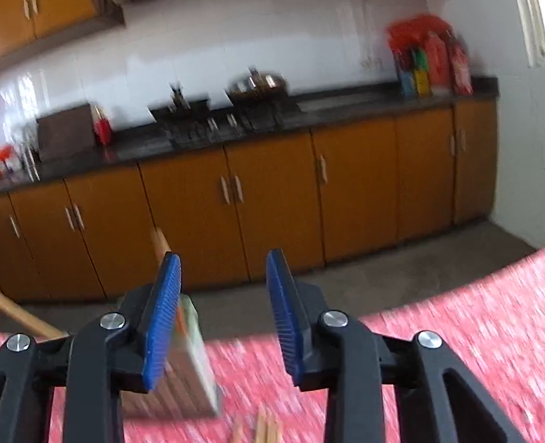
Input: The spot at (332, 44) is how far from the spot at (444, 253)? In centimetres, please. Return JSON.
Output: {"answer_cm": 131.8}
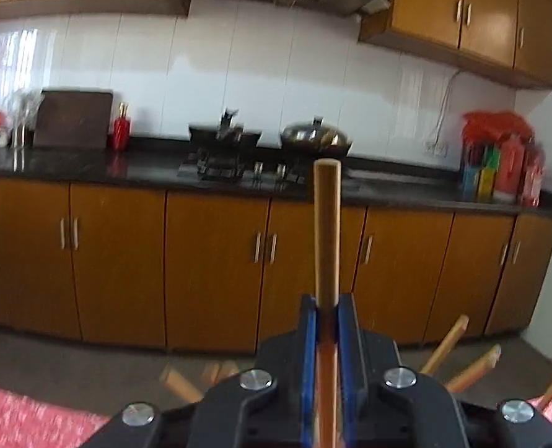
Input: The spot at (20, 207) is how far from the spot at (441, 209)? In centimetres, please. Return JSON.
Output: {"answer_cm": 166.6}
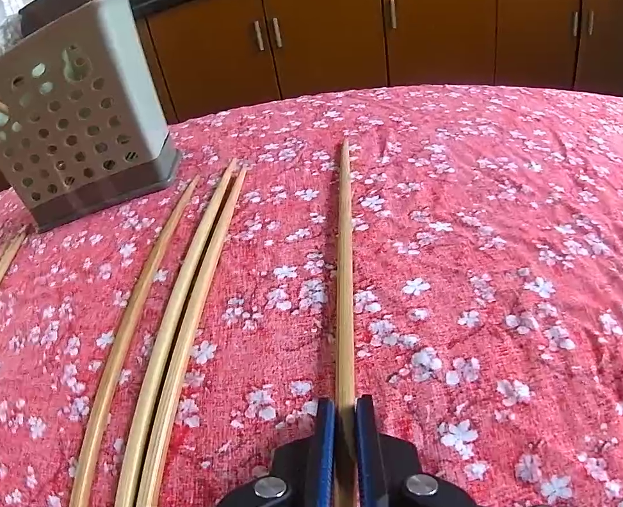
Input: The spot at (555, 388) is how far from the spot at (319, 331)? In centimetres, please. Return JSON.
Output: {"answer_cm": 9.1}
